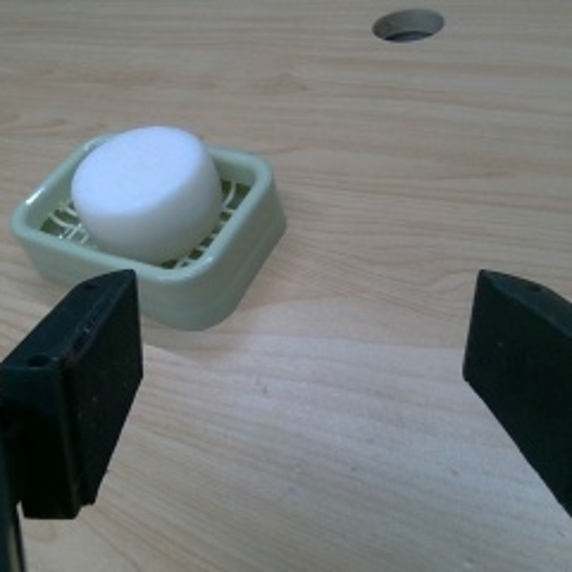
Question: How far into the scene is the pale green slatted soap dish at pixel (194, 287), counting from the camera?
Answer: 21.3 cm

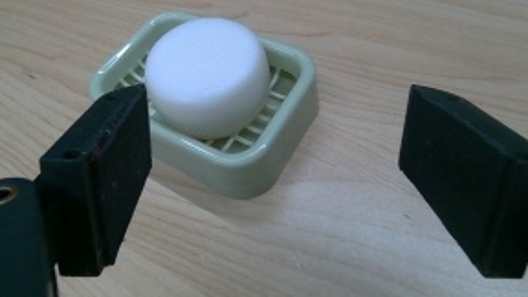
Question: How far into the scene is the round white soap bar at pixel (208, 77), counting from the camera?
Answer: 19.7 cm

